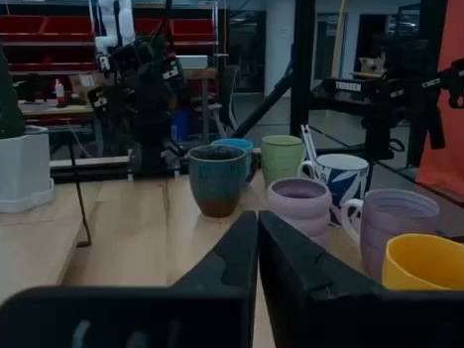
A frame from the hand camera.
Is the gripper to the left of the handle @ (354, 203) in the image? Write 1 for yes and 0 for no.
Answer: 1
tcp to the handle @ (354, 203) along the approach axis, how far
Answer: 11.9in ahead.
Looking down the gripper's axis, how far ahead of the tips is the cup @ (431, 263)?
Answer: 7.1in along the approach axis.
Does the cup @ (431, 263) appear on the left or right relative to the tool tip?
Answer: Right, as far as I can tell.
From what the wrist cam shows, up or down to be dead-on the cup @ (431, 263)?
Answer: The answer is down.
